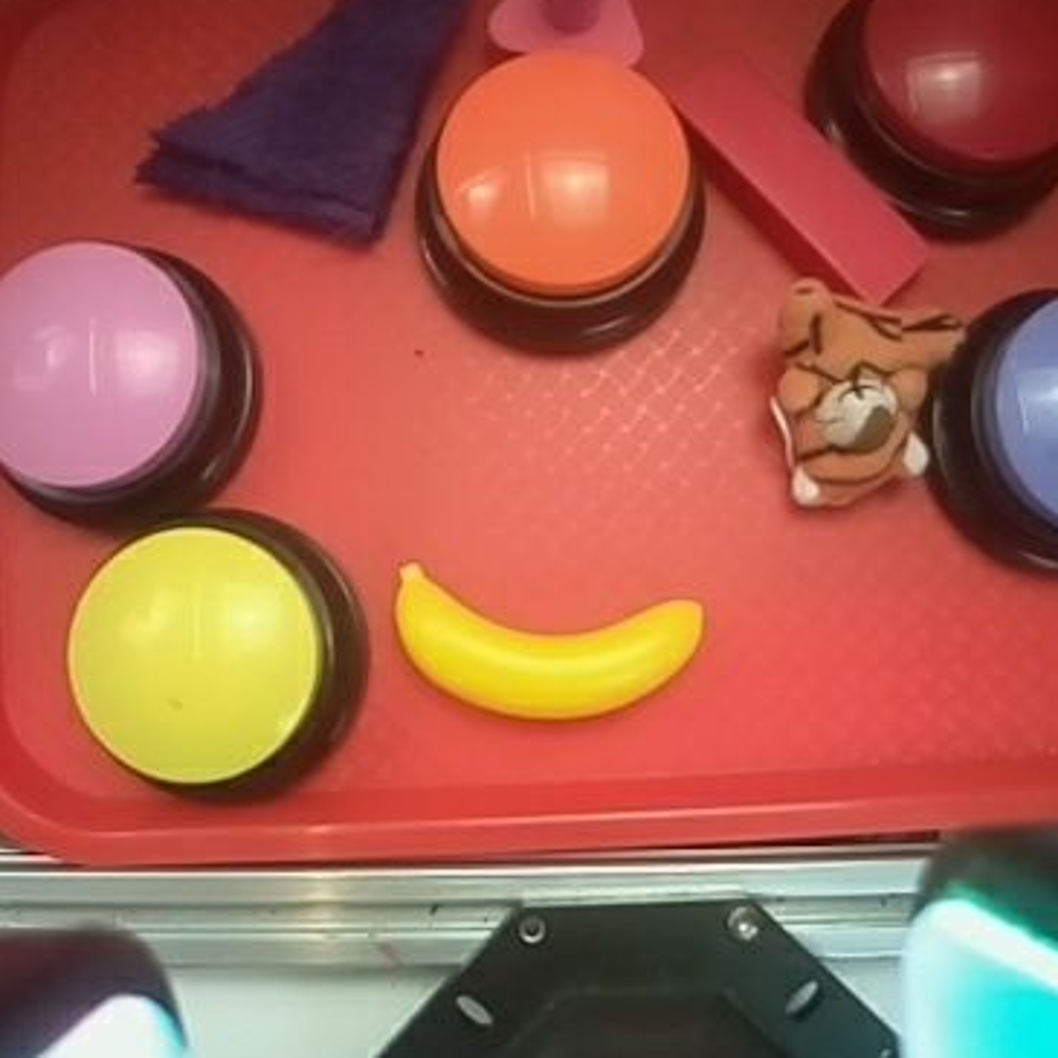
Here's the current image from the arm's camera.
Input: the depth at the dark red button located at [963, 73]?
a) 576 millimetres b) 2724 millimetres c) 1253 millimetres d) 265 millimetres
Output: d
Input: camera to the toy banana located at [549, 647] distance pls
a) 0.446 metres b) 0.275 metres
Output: b
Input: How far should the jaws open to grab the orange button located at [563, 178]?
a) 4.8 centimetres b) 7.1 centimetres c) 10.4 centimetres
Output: b
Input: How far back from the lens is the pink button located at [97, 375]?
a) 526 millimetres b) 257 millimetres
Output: b
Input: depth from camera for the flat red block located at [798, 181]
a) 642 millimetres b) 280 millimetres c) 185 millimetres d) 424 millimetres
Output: b
